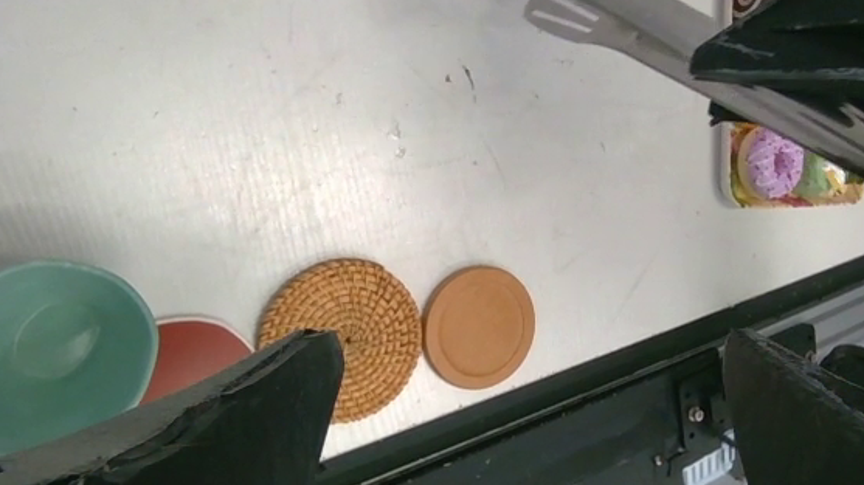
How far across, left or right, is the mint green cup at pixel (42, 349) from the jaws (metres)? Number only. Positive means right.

-0.257

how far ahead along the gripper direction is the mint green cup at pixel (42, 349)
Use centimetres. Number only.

10.5

